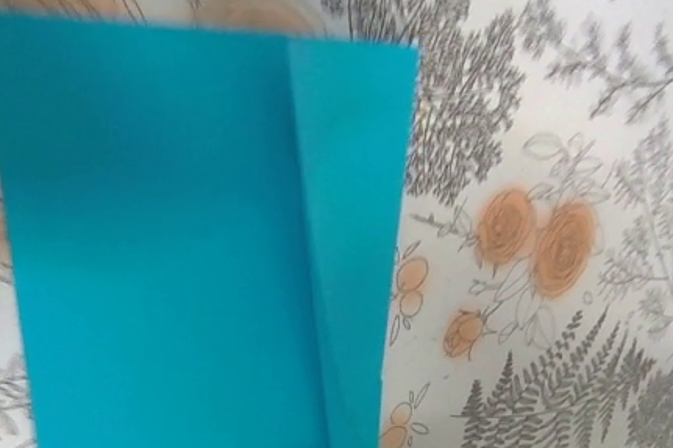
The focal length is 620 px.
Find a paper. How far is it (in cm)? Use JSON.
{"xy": [202, 180], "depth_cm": 13.0}
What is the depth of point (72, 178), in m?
0.118
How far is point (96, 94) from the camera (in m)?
0.115
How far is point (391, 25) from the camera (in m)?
0.155
